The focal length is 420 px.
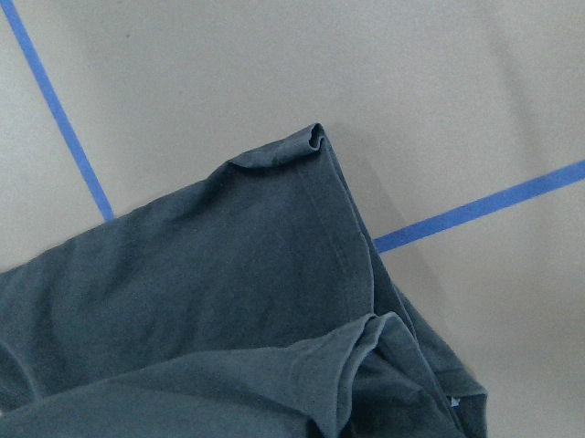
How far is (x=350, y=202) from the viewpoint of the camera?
9.60 inches

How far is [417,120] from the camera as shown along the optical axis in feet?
0.788

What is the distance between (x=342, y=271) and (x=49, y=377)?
0.805 ft

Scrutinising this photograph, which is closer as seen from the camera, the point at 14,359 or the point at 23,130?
the point at 23,130

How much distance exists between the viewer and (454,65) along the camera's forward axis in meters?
0.231

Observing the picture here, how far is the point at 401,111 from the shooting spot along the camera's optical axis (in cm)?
24.1

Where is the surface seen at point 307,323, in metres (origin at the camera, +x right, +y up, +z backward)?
(0.009, -0.067, -0.266)

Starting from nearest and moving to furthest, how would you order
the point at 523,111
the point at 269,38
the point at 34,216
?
the point at 523,111 → the point at 269,38 → the point at 34,216

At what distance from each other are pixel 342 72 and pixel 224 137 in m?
0.083

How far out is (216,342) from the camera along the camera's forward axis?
284mm

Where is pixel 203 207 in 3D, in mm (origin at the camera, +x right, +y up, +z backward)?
(-58, 6, -273)

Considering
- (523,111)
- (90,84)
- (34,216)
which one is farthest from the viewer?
(34,216)

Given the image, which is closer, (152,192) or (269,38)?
(269,38)

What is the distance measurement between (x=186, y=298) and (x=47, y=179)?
137mm

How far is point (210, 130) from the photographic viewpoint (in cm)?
27.0

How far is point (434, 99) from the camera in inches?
9.29

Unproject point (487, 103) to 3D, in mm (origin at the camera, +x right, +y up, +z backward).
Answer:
(106, 62, -230)

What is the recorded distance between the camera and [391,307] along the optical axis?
251 mm

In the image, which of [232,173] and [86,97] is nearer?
[232,173]

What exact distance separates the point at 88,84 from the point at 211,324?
0.182 m

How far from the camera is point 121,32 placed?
274 mm

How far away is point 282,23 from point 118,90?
0.119 m

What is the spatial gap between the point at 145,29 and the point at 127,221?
0.412ft
